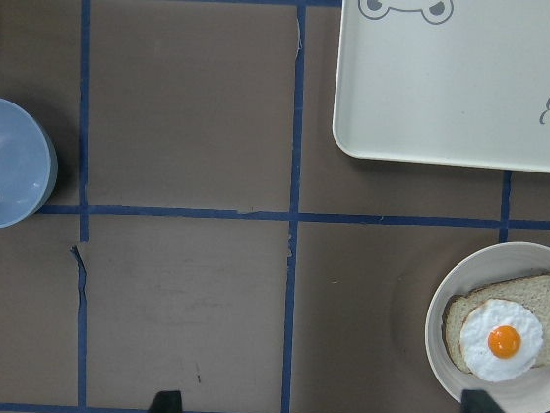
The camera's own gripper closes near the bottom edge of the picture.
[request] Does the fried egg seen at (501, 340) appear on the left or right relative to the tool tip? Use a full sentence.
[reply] Horizontally, the fried egg seen at (501, 340) is offset from the gripper to the right.
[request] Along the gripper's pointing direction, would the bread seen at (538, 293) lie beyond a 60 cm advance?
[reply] no
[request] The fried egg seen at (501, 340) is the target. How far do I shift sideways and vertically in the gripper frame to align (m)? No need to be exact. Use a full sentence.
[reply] The in-plane displacement from the gripper axis to the fried egg seen at (501, 340) amounts to 0.22 m right and 0.09 m down.
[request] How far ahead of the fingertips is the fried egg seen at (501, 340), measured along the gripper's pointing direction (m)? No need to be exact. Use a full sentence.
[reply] Depth-wise, along the approach, the fried egg seen at (501, 340) lies in front of the fingers by 0.33 m.
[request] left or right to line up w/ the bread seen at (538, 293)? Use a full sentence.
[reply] With respect to the fingers, the bread seen at (538, 293) is located on the right.
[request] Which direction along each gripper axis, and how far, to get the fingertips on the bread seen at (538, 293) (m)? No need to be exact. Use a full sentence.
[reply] The hand-frame displacement from the fingertips to the bread seen at (538, 293) is 0.27 m right, 0.04 m down and 0.35 m forward.
